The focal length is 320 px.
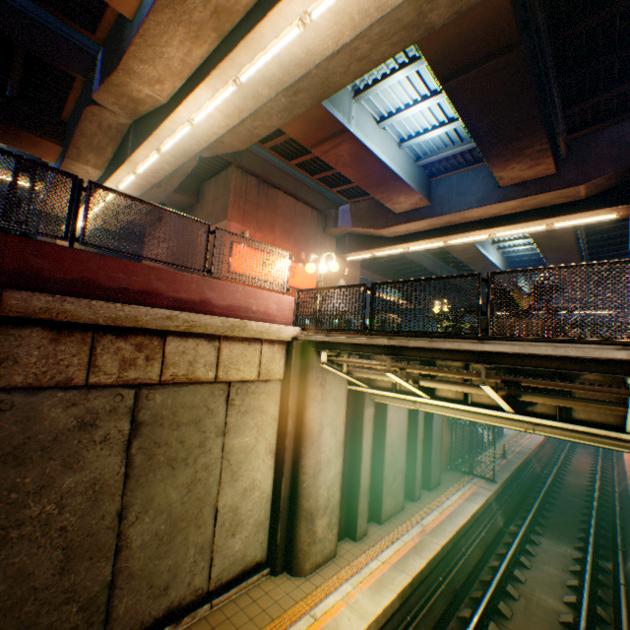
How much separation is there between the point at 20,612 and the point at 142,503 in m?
1.91

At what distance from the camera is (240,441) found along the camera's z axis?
758cm

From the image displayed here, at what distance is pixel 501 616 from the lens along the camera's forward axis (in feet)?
28.7

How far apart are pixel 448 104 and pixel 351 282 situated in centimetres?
1392

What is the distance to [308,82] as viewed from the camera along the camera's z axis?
873 centimetres

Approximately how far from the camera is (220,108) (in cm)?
913

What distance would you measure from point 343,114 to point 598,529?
20.4m

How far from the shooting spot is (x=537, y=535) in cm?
1295

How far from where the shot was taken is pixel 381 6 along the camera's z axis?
20.0ft

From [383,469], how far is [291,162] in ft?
49.5

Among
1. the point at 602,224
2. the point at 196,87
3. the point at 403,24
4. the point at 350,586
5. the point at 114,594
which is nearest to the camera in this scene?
the point at 114,594

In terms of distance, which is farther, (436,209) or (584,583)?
(436,209)

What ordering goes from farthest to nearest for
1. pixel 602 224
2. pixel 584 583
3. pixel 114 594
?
pixel 602 224 > pixel 584 583 > pixel 114 594

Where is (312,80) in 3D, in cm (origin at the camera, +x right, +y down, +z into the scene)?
(-7, -645, 865)

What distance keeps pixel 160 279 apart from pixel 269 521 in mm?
6637

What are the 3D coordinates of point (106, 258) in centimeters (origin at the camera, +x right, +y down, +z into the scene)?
(-378, -103, 572)

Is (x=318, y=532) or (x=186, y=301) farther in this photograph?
(x=318, y=532)

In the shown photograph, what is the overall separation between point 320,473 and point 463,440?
12.5 metres

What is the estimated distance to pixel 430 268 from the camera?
35.9 metres

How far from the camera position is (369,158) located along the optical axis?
13.4 m

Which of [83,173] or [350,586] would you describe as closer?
[350,586]

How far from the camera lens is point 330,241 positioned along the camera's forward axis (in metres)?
22.8

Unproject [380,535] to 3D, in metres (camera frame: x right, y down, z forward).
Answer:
(2.07, 6.99, 9.97)
